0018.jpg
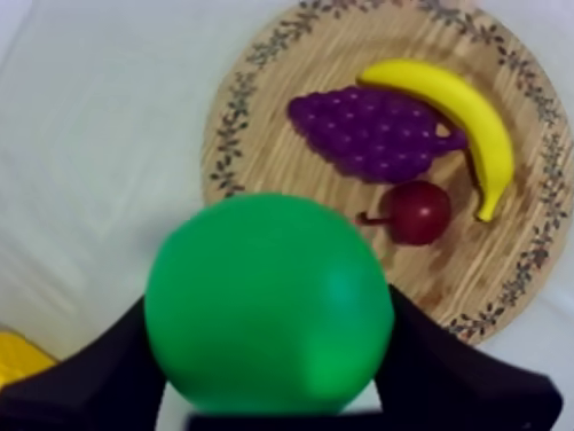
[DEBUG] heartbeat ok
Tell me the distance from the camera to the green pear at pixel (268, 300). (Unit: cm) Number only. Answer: 9.5
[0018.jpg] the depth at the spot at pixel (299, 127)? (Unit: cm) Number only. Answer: 34.9
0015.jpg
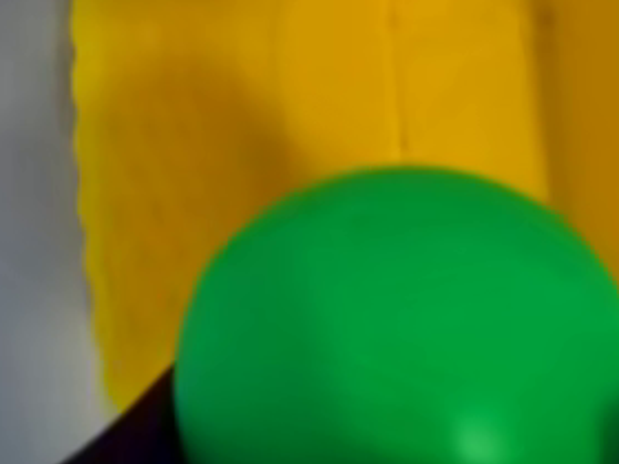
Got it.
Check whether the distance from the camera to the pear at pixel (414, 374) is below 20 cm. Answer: yes
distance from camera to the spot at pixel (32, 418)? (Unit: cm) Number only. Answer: 36.9
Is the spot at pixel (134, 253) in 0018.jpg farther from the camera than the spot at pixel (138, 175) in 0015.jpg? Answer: yes
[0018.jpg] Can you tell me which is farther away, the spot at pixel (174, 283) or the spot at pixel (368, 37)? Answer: spot at pixel (368, 37)
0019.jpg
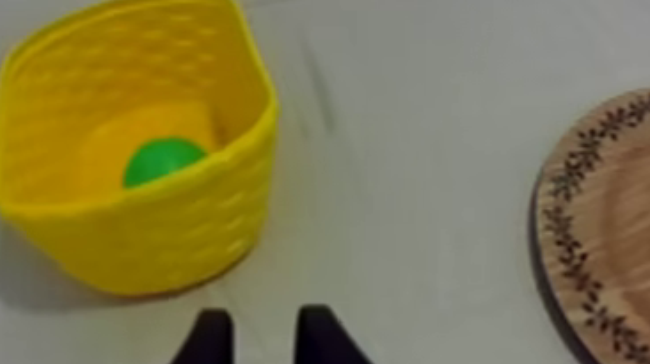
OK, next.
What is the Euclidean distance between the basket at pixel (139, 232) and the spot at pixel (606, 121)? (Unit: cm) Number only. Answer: 36.9
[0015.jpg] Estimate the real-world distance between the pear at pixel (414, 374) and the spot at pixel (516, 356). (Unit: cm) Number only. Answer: 1.2
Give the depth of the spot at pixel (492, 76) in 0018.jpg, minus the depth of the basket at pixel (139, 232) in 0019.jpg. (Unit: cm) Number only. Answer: -5.6
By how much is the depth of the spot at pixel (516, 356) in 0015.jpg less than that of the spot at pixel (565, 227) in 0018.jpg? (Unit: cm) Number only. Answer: 24.1
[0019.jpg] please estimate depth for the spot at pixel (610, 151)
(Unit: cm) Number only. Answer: 50.4
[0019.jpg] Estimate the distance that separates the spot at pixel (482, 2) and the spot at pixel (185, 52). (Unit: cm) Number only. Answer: 31.5
